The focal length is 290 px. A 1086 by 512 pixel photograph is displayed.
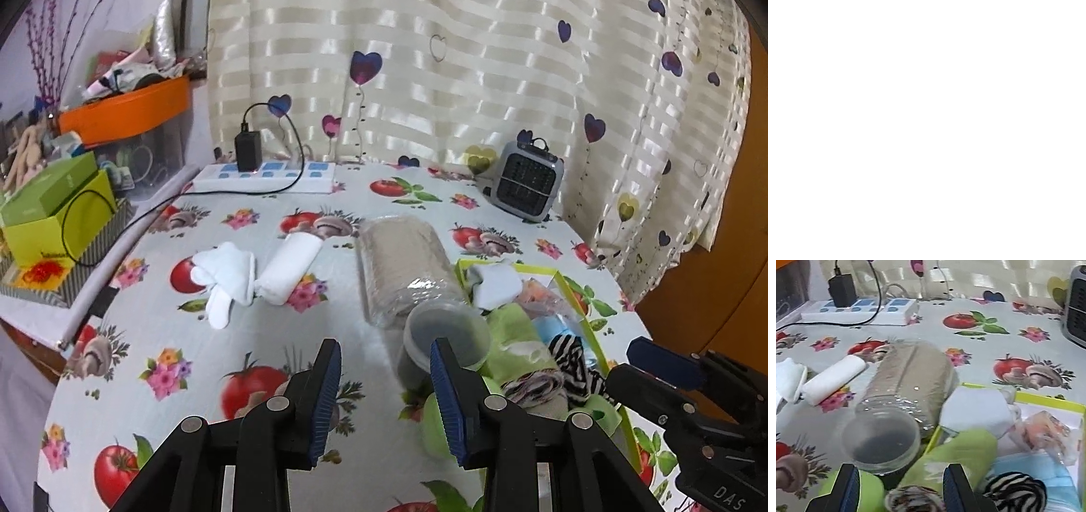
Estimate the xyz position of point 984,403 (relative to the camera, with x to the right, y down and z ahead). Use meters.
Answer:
(0.051, 0.017, 0.276)

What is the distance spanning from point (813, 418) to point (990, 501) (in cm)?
31.1

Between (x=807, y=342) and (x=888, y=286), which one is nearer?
(x=807, y=342)

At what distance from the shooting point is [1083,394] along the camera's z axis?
0.356 metres

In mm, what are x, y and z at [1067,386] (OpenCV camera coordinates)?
(189, -2, 373)

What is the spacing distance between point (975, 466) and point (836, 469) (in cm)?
15.2

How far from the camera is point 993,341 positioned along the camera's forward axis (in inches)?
18.81

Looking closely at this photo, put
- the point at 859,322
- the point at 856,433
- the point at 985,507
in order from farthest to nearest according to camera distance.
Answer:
the point at 859,322, the point at 856,433, the point at 985,507

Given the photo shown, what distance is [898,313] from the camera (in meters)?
0.538

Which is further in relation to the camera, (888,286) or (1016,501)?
(888,286)

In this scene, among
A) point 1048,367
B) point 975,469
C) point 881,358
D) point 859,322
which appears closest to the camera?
point 975,469

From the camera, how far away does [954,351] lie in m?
0.455

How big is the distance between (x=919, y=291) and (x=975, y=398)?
1.449 feet

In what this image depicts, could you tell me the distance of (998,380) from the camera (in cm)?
39.0

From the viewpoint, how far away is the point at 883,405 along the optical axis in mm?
277

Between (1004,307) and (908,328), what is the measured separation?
0.211 m

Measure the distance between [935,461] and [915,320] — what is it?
381mm

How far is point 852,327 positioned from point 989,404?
0.385 meters

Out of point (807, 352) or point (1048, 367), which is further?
point (807, 352)

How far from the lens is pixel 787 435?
1.090 ft

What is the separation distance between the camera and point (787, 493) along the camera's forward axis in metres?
0.265

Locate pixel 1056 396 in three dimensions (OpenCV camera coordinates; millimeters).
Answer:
(164, 12, 357)

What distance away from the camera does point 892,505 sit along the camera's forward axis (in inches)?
7.89
